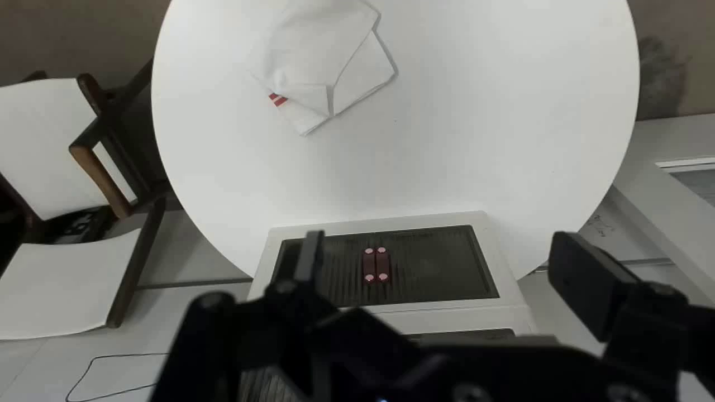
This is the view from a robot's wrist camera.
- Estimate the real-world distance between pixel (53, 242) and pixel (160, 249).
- 33.6 cm
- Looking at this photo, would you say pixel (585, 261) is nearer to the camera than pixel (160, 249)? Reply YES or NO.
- YES
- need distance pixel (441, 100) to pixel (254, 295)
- 48.9 cm
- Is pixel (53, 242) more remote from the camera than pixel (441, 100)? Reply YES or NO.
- YES
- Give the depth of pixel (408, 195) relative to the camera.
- 85.1 cm
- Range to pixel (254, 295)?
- 74.0 cm
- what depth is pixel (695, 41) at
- 129.2 cm
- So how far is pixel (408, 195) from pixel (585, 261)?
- 71.4 cm
